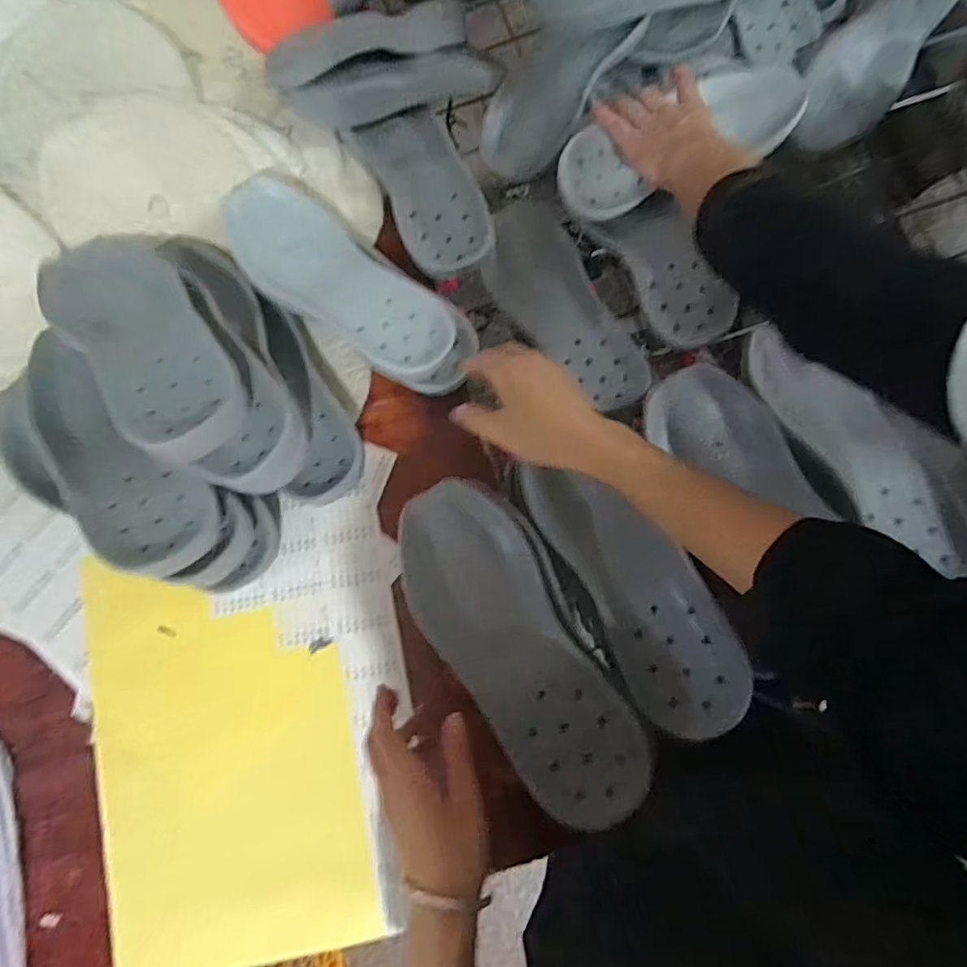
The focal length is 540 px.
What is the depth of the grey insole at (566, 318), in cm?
59.0
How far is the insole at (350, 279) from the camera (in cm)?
53.0
